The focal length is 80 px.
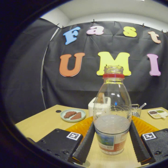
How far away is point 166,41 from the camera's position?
42.0 cm

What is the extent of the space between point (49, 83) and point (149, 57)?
49.71 inches

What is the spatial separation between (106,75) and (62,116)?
1.792 ft

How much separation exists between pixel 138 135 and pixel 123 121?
32mm

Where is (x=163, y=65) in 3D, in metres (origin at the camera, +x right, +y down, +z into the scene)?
(0.865, -0.273, 0.492)

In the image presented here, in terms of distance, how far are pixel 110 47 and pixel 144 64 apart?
43.2 centimetres

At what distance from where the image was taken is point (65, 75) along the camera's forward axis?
0.866 meters

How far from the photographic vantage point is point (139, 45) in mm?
612

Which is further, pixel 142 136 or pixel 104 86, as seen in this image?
pixel 104 86

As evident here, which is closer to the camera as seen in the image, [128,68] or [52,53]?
[128,68]

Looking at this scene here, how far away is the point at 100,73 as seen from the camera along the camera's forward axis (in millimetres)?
736

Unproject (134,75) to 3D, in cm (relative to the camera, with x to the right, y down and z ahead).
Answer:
(47.5, -9.9, 61.7)

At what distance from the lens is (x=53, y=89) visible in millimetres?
923

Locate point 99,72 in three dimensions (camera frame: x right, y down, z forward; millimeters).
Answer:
(147, -134, 741)

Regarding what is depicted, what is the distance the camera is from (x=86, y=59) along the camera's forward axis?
799mm

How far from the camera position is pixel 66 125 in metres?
0.422

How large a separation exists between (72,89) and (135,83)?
65.7 cm

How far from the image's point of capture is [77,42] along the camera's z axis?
0.869m

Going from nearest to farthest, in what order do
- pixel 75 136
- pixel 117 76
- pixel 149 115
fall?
pixel 75 136, pixel 117 76, pixel 149 115

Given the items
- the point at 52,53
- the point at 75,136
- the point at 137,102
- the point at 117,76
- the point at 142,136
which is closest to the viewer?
the point at 142,136

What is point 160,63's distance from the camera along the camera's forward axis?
0.505 meters

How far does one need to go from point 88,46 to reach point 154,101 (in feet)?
3.436

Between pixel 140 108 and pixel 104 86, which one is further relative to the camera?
pixel 140 108
